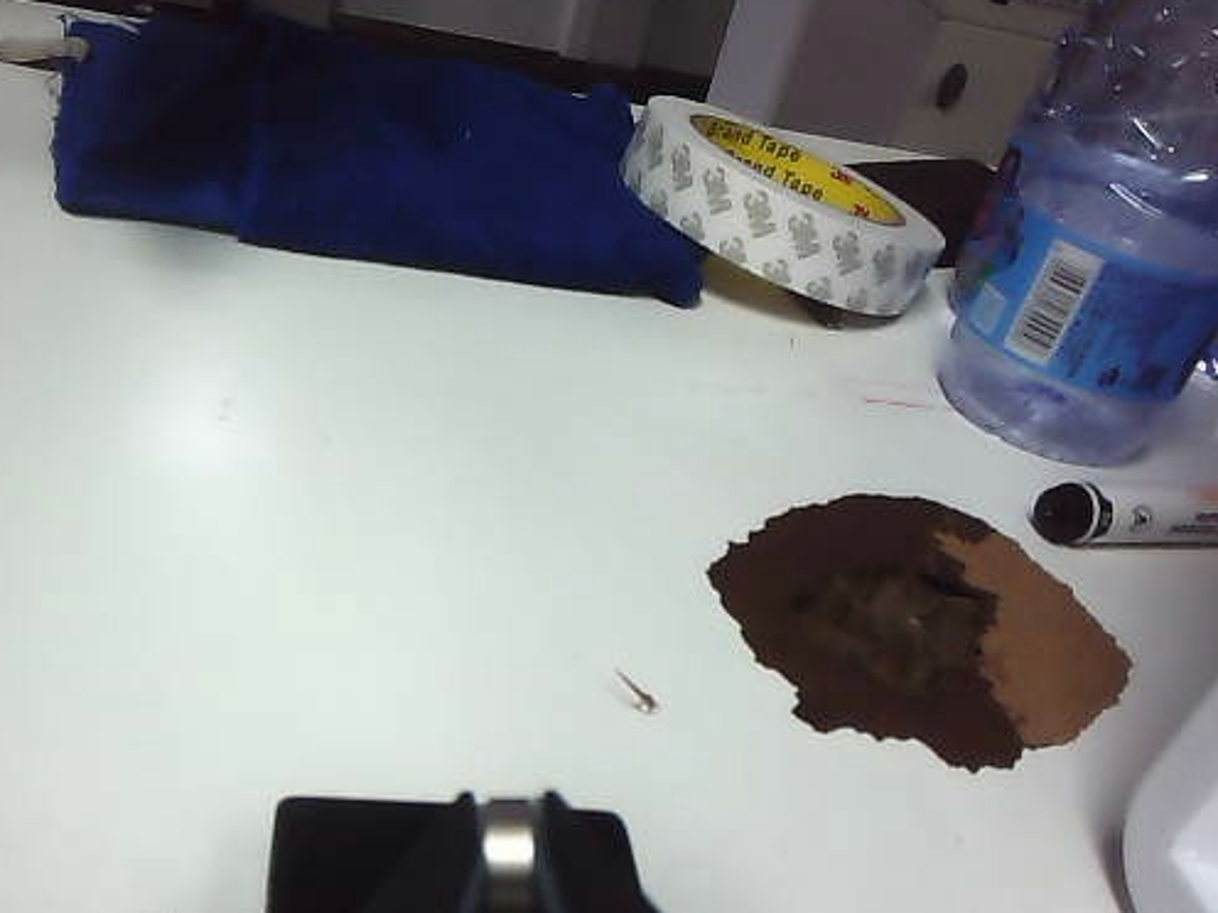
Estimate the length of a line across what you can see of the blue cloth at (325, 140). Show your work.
Physical size ≈ 20.3 cm
Edges: (59, 102), (620, 182)
Size in the image = sqrt((620 - 59)^2 + (182 - 102)^2) = 567 px
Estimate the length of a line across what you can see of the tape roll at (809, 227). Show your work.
Physical size ≈ 11.0 cm
Edges: (632, 140), (921, 280)
Size in the image = sqrt((921 - 632)^2 + (280 - 140)^2) = 321 px
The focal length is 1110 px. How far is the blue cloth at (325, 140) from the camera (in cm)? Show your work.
Depth = focal length * physical size / size in the image = 1110 * 20.3 / 567 = 39.7 cm
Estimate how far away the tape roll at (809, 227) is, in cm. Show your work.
Depth = focal length * physical size / size in the image = 1110 * 11.0 / 321 = 38.0 cm
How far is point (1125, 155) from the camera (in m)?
0.295
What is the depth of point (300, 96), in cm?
40.7
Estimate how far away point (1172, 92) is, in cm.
28.7
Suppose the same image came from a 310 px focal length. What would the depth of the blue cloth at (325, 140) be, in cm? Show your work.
Depth = focal length * physical size / size in the image = 310 * 20.3 / 567 = 11.1 cm
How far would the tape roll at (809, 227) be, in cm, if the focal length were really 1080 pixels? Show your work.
Depth = focal length * physical size / size in the image = 1080 * 11.0 / 321 = 37.0 cm
